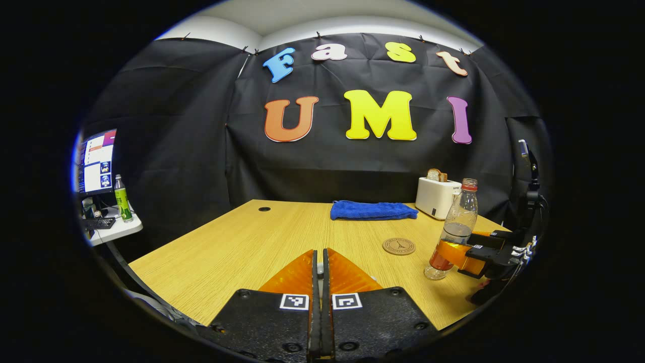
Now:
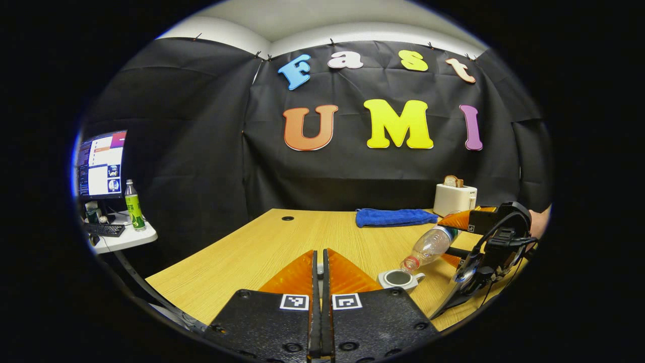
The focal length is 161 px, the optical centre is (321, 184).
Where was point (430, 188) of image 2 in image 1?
[412, 182]
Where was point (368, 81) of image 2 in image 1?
[350, 72]
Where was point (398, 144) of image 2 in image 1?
[378, 135]
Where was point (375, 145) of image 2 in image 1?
[354, 136]
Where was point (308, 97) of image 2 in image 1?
[290, 89]
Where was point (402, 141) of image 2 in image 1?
[383, 132]
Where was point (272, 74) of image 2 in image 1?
[257, 67]
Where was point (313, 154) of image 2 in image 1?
[292, 145]
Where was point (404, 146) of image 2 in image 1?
[385, 138]
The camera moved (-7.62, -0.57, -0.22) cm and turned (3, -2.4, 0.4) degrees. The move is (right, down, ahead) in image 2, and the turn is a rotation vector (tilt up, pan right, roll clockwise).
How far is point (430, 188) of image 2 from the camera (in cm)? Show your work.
In image 1: (412, 182)
Lens distortion: too large to triangulate
Estimated depth ≈ 66.5 cm
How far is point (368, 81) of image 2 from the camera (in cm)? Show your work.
In image 1: (350, 72)
Lens distortion: too large to triangulate
Estimated depth ≈ 69.9 cm
